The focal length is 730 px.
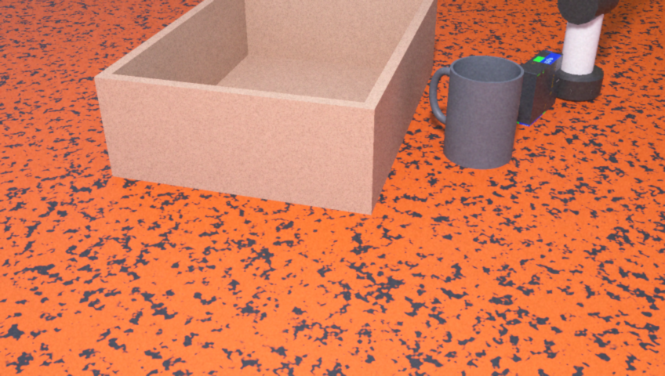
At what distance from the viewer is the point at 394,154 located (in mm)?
839

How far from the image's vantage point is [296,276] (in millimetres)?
665

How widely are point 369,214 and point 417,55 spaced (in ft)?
0.853

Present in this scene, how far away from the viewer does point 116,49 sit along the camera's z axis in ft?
3.814

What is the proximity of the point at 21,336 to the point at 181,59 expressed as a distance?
0.432 metres

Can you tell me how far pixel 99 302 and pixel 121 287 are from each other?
2.5 centimetres

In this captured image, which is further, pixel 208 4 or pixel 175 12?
pixel 175 12

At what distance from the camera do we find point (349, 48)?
3.551 feet

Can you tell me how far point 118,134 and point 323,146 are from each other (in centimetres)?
23.3

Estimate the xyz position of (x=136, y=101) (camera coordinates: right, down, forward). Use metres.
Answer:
(-0.205, -0.091, 0.759)

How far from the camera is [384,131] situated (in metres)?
0.758

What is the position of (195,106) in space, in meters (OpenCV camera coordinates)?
(-0.140, -0.084, 0.742)

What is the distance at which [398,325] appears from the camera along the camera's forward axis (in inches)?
23.93

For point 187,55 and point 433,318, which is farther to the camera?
point 187,55

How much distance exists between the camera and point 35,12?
1329 mm

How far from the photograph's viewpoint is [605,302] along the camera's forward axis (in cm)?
63.1

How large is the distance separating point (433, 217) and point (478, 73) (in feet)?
0.680

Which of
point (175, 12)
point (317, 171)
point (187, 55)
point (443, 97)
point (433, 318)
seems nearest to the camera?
point (433, 318)

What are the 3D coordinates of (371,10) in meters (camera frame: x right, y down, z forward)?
(0.056, -0.255, 1.044)

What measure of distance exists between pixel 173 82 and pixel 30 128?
0.288 meters

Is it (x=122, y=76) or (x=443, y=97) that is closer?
(x=122, y=76)

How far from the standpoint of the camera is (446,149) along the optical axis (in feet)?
2.787

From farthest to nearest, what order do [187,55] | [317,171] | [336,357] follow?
[187,55]
[317,171]
[336,357]
